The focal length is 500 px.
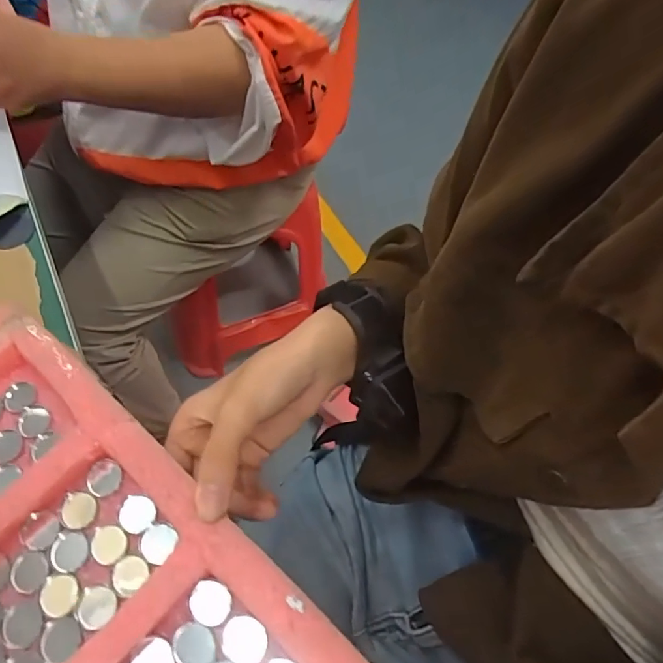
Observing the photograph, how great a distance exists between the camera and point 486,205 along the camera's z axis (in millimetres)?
237

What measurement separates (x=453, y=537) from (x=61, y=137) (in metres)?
0.772

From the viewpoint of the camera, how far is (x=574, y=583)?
311 mm

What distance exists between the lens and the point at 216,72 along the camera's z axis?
18.98 inches

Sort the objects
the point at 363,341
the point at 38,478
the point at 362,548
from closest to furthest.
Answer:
the point at 38,478, the point at 363,341, the point at 362,548

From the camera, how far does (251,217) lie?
0.712 metres

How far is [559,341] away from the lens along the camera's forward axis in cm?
23.0

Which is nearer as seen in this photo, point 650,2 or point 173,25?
point 650,2

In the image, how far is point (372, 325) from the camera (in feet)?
1.056

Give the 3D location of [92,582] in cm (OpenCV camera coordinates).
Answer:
(-11.1, 11.7, 21.1)

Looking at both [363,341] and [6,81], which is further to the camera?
[6,81]

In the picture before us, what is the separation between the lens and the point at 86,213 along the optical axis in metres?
0.780

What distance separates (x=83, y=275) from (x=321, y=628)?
61.9cm

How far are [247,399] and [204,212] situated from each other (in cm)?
48.2

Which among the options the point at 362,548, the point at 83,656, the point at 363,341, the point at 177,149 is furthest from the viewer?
the point at 177,149

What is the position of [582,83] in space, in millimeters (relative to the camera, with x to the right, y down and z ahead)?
(88, -89, 205)

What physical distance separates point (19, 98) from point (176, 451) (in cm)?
39.3

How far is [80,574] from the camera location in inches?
8.33

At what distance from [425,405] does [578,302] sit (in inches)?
4.23

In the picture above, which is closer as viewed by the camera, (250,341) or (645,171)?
(645,171)

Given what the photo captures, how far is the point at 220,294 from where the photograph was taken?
121.1cm

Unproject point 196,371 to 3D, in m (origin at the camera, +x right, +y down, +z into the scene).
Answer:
(-0.324, 0.096, 1.135)

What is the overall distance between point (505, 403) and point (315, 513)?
0.754ft
